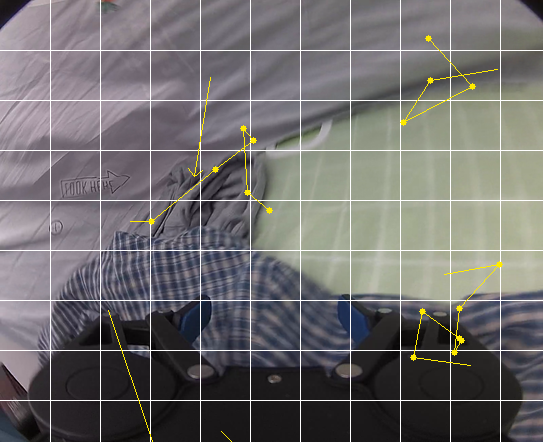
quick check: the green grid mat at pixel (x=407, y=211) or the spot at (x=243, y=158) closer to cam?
the green grid mat at pixel (x=407, y=211)
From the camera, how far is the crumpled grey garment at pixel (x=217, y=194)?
0.32 metres
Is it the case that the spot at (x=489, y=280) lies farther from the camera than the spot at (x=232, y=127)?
no
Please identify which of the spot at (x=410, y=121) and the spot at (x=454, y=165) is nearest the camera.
the spot at (x=454, y=165)
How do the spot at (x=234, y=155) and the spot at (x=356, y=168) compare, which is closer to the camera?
the spot at (x=356, y=168)
